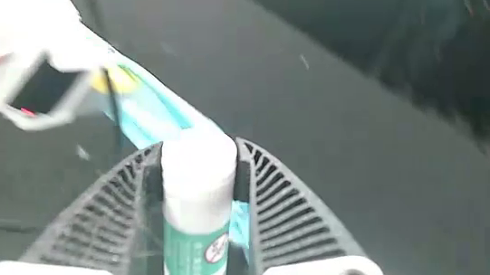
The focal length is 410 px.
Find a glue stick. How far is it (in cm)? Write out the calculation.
Location: (198, 161)
Opposite edges: (164, 213), (230, 213)
Size in pixels = 230 − 164 = 66 px
True size ≈ 1.9 cm
Depth = focal length × true size ÷ size in pixels = 410 × 1.9 ÷ 66 = 11.8 cm
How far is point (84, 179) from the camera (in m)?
0.366
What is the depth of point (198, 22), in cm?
56.2
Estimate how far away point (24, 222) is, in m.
0.332
